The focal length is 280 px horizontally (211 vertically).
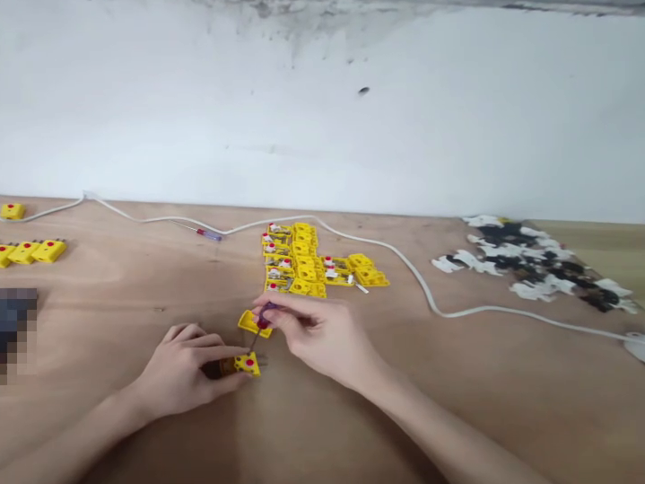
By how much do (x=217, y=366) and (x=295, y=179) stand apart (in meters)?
0.46

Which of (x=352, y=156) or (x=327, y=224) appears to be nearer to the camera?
(x=352, y=156)

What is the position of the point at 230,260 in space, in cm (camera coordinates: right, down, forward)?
(-15.5, 4.3, 48.5)

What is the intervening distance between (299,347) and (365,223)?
46.8 cm

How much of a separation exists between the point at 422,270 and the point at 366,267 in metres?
0.11

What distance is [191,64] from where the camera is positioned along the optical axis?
1.169 feet

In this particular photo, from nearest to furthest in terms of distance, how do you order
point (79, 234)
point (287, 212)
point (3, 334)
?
point (3, 334)
point (79, 234)
point (287, 212)

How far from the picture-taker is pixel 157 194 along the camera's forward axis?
1.730 feet

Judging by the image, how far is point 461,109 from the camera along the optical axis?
540mm

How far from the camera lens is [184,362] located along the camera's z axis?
0.929 ft

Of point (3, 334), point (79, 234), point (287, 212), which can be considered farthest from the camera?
point (287, 212)

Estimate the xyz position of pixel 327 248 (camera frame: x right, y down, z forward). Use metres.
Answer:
(0.006, 0.018, 0.584)

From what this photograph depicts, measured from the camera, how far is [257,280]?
46.8cm

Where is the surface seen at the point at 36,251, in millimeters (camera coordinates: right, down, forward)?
(-470, 21, 353)

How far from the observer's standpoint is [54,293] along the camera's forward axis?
1.092ft

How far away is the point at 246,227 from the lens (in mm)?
561

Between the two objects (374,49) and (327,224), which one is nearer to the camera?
(374,49)

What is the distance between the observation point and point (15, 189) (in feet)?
1.40

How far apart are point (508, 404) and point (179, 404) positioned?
0.41 metres

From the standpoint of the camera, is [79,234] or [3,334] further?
[79,234]

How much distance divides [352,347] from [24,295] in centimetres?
45.6

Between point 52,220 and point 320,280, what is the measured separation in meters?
0.55

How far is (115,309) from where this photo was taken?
0.35m
